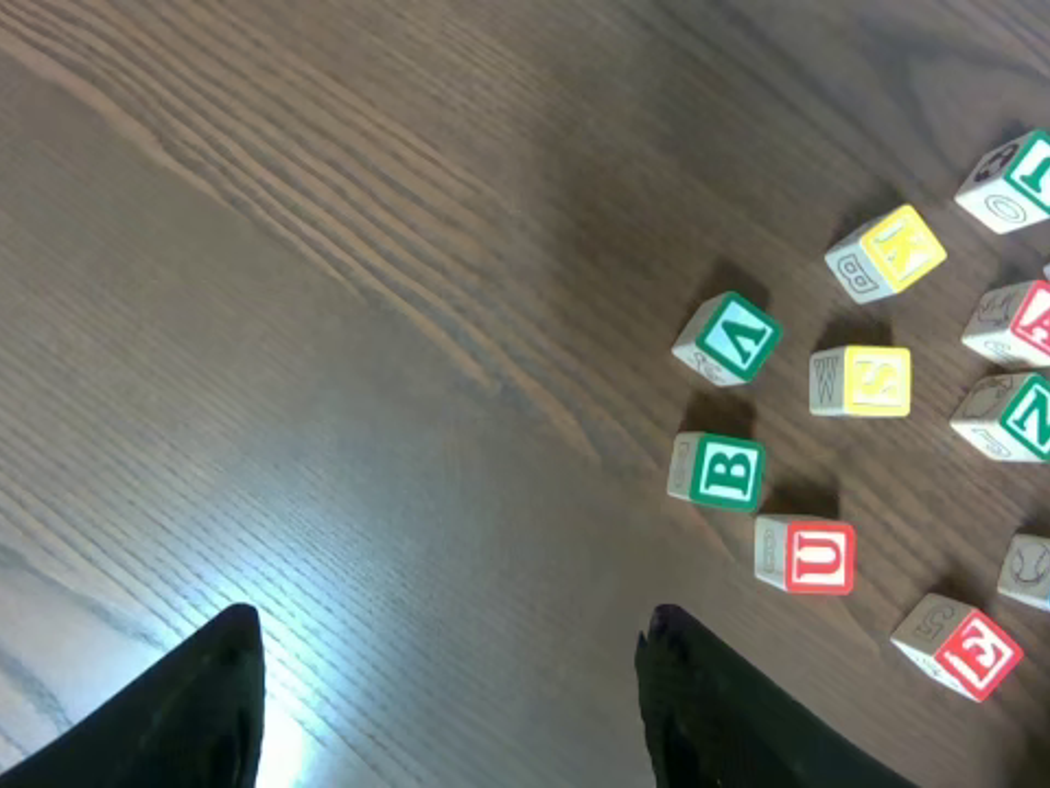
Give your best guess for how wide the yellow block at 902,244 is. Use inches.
around 1.2 inches
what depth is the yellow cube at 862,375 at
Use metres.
around 0.310 metres
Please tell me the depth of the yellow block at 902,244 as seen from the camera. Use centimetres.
around 31.3 centimetres
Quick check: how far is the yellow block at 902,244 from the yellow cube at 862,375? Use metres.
around 0.062 metres
